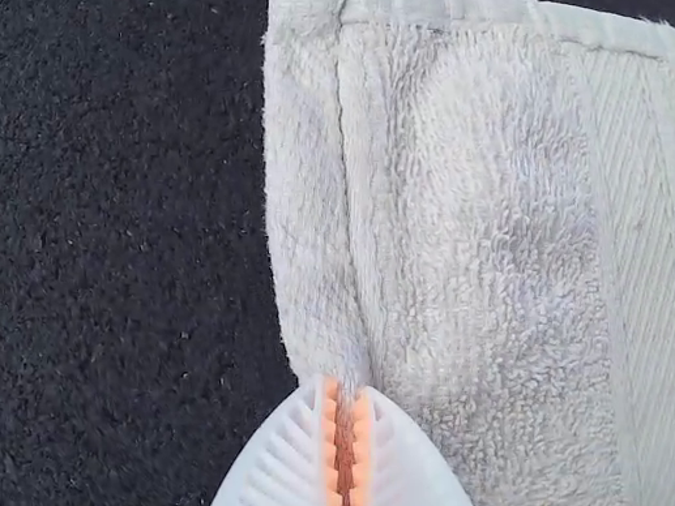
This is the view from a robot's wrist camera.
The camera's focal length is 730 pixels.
What's the as-the-crow-flies distance from the towel near (x=478, y=209) to the surface at (x=612, y=271), in cm? Answer in a sentence.
A string stretched from the towel near (x=478, y=209) to the surface at (x=612, y=271) would measure 3.1 cm.
Estimate the distance between the camera and the surface at (x=612, y=271). I need it in cm. Answer in a sentence.
From the viewpoint of this photo, the surface at (x=612, y=271) is 12.9 cm away.
Please compute the straight-line distance between the surface at (x=105, y=189) and the surface at (x=99, y=254). I need it in cm. Answer in a sentence.
A straight line from the surface at (x=105, y=189) to the surface at (x=99, y=254) would be 1.1 cm long.
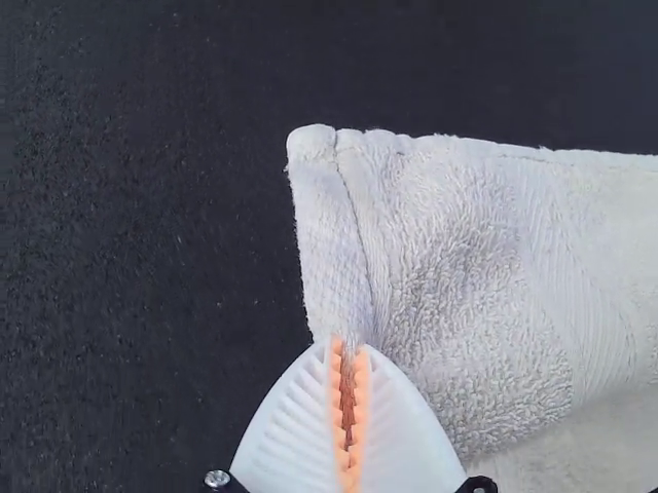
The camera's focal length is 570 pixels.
What's the as-the-crow-flies distance from the surface at (x=377, y=142) to the surface at (x=610, y=58), in cm? Answer in a sentence.
A string stretched from the surface at (x=377, y=142) to the surface at (x=610, y=58) would measure 18.5 cm.
Estimate the distance between the camera and the surface at (x=498, y=115). I need it in cm. Answer in a sentence.
From the viewpoint of this photo, the surface at (x=498, y=115) is 24.1 cm away.
Please compute the straight-line distance between the surface at (x=273, y=46) and the surface at (x=548, y=101). I need it in cm. Answer in a sentence.
A straight line from the surface at (x=273, y=46) to the surface at (x=548, y=101) would be 13.0 cm long.
